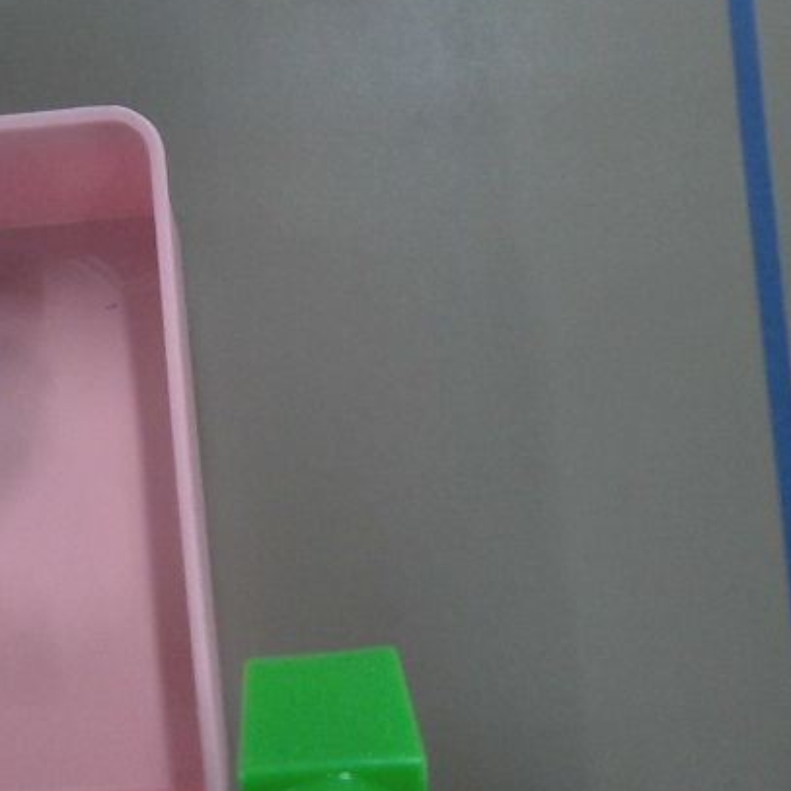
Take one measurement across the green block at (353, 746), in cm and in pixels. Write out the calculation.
Physical size ≈ 3.1 cm
Endpoints: (240, 746), (421, 746)
Size in the image = 421 - 240 = 181 px
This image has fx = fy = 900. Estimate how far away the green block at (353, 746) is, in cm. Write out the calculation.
Depth = focal length × physical size / size in the image = 900 × 3.1 / 181 = 15.4 cm
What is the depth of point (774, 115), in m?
0.347
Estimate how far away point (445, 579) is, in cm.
34.7
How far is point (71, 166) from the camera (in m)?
0.287
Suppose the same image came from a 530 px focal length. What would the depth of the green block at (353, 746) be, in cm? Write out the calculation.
Depth = focal length × physical size / size in the image = 530 × 3.1 / 181 = 9.1 cm
